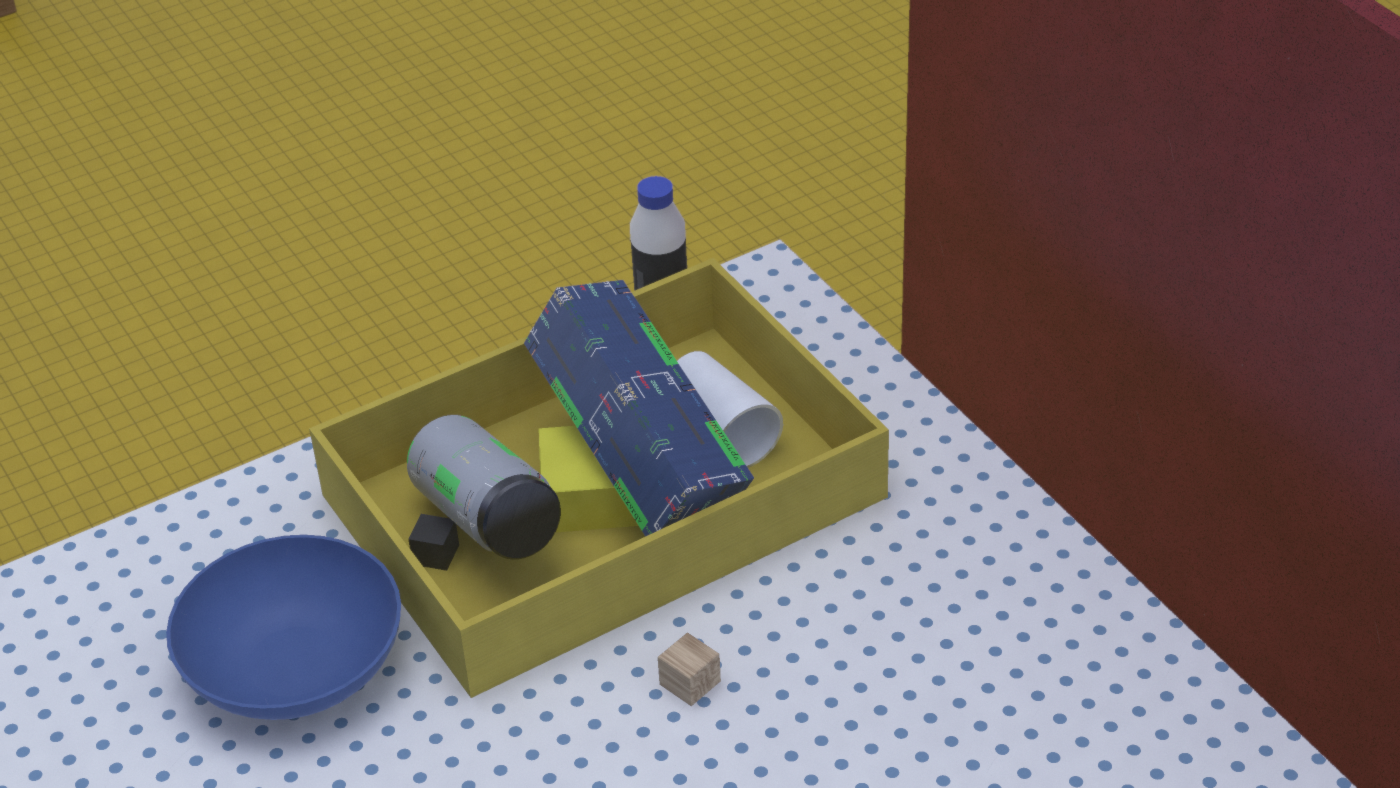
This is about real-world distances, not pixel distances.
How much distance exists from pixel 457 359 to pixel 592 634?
1.290 metres

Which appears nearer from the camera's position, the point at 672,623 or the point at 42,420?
the point at 672,623

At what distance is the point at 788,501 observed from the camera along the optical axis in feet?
6.151

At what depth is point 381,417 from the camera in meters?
1.946

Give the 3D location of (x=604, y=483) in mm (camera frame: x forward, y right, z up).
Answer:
(1897, -75, -70)

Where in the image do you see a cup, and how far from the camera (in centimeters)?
(735, 407), 193.1 centimeters

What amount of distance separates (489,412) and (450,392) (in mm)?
50

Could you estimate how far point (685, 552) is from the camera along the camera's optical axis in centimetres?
184.2

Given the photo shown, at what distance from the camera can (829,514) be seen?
1.913 meters

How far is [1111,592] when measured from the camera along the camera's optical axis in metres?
1.857

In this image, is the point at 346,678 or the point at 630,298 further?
the point at 630,298

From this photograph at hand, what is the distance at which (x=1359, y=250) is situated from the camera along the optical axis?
5.621 ft

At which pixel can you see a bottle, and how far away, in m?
(656, 233), 2.046 m

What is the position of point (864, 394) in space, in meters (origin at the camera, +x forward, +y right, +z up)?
(2.035, 0.139, 0.000)

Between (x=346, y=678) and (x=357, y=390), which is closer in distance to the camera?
(x=346, y=678)

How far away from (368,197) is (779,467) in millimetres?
1511

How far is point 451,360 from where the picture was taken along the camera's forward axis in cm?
308.5

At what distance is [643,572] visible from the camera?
1.828 meters

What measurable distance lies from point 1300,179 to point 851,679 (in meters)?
0.492
